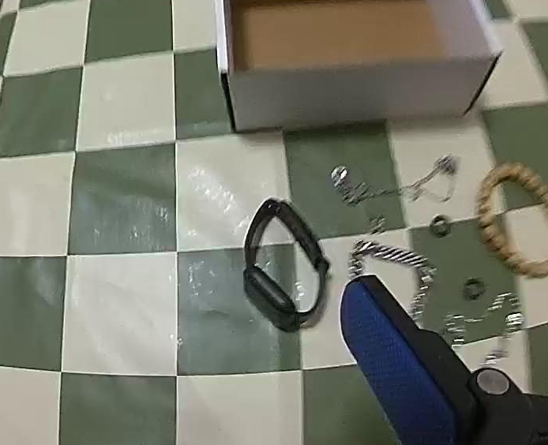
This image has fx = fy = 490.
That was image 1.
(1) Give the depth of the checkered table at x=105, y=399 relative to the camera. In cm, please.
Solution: approximately 27.0 centimetres
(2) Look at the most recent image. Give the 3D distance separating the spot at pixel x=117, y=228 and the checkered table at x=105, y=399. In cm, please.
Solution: approximately 11.2 centimetres
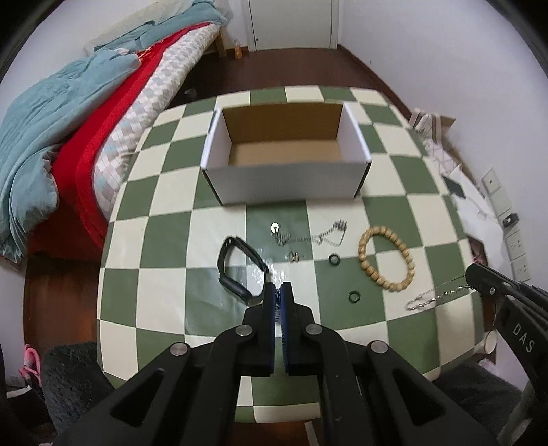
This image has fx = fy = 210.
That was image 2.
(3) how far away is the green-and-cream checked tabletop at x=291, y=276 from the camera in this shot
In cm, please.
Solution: approximately 21.9 centimetres
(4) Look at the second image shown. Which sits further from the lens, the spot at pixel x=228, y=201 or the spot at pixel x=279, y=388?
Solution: the spot at pixel x=228, y=201
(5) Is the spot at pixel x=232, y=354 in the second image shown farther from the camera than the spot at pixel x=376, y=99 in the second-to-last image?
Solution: no
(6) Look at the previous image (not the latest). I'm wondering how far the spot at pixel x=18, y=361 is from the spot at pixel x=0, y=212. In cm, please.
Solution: approximately 11.1 centimetres
